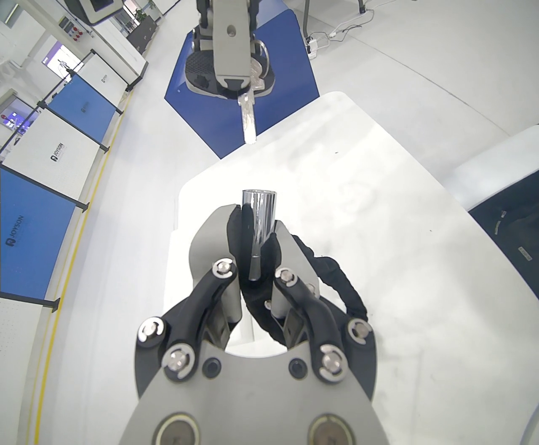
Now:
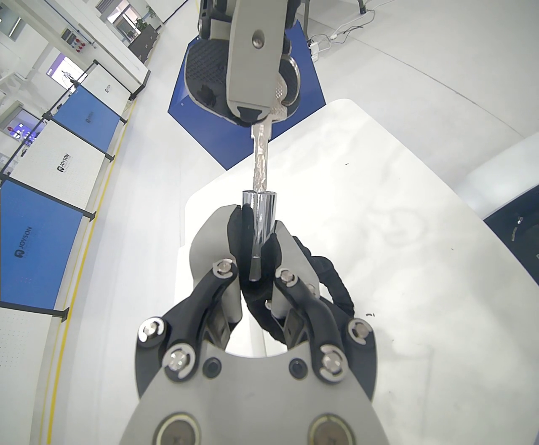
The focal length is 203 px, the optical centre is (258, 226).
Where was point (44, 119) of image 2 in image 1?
[38, 107]
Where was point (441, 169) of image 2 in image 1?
[431, 166]
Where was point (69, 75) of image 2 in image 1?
[65, 64]
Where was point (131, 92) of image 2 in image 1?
[128, 83]
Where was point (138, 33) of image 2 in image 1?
[137, 23]
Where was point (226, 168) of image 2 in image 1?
[220, 157]
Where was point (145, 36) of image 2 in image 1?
[144, 27]
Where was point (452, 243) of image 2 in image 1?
[431, 225]
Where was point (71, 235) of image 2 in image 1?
[63, 226]
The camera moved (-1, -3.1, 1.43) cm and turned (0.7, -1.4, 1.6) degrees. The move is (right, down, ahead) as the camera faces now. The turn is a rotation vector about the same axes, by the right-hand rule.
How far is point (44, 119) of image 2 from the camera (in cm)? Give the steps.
Same point in image 1: (38, 107)
Lens distortion: too large to triangulate
Depth ≈ 304.7 cm
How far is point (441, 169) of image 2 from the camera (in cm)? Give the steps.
Same point in image 1: (431, 166)
Lens distortion: too large to triangulate
Depth ≈ 88.7 cm
